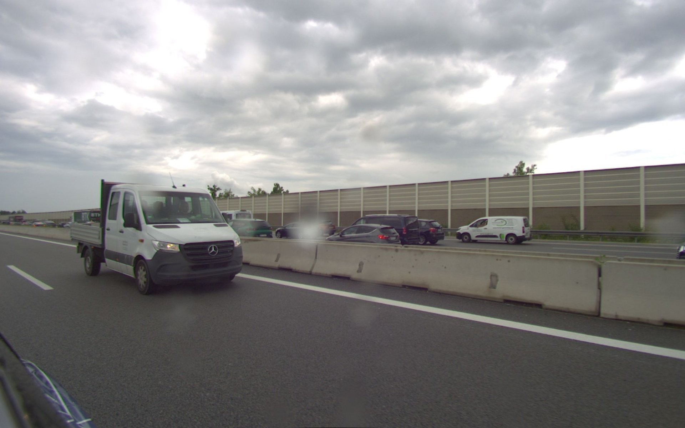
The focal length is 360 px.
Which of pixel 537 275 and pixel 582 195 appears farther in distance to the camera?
pixel 582 195

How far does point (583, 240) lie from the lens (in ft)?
89.8

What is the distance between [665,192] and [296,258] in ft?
105

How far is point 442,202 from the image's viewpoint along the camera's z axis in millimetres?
39333

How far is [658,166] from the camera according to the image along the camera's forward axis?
2772cm

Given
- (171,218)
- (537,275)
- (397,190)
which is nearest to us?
(537,275)

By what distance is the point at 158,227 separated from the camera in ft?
30.9

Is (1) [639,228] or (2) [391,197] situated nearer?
(1) [639,228]

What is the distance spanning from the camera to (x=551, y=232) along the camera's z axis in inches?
1097

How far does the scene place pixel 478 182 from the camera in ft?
121

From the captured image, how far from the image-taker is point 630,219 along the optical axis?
2859cm

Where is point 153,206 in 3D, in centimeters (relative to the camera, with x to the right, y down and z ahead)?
(-572, -19, 1109)

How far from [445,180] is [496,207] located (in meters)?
6.11

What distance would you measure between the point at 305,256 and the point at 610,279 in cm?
649

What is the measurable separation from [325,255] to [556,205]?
101 feet

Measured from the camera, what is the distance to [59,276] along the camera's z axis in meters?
9.30

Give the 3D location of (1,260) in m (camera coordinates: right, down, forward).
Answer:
(-12.74, 1.76, 13.50)

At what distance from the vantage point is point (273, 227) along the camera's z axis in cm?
2273

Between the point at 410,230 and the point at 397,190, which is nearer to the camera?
the point at 410,230

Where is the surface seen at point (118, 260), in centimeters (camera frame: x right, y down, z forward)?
(-524, 111, 853)

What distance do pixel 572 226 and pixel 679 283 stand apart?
30867mm

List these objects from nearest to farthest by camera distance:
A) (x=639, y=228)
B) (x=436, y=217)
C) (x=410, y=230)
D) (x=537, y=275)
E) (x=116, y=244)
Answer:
(x=537, y=275), (x=116, y=244), (x=410, y=230), (x=639, y=228), (x=436, y=217)

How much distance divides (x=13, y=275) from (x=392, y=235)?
12.7m
